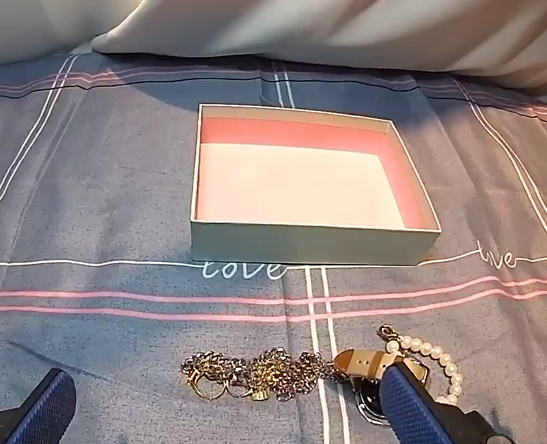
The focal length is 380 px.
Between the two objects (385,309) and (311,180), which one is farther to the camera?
(311,180)

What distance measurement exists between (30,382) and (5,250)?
161 mm

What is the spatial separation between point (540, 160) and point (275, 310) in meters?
0.397

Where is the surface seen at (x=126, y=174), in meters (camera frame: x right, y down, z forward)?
(-0.154, -0.053, 0.382)

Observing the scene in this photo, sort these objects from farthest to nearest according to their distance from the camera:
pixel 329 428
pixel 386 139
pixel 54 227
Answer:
1. pixel 386 139
2. pixel 54 227
3. pixel 329 428

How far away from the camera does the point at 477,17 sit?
40.8 centimetres

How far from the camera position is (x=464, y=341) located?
0.243 metres

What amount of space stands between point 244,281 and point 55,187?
0.820ft

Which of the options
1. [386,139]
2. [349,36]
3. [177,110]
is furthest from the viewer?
[177,110]

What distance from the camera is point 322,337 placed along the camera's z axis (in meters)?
0.260

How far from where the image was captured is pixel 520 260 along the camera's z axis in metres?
0.302

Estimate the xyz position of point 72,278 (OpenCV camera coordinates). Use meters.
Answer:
(-0.168, 0.045, 0.285)

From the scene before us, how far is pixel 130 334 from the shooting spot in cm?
25.1

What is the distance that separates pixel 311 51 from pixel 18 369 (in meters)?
0.462

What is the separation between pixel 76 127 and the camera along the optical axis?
463 millimetres

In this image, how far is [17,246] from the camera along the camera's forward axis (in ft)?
1.032

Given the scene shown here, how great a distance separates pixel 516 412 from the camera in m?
0.198

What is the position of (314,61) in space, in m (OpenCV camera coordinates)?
(0.060, -0.218, 0.485)

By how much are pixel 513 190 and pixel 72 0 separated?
615 millimetres

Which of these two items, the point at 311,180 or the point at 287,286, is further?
the point at 311,180

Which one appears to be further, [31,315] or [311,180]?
[311,180]

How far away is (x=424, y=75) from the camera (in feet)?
1.733

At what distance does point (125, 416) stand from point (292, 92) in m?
0.430
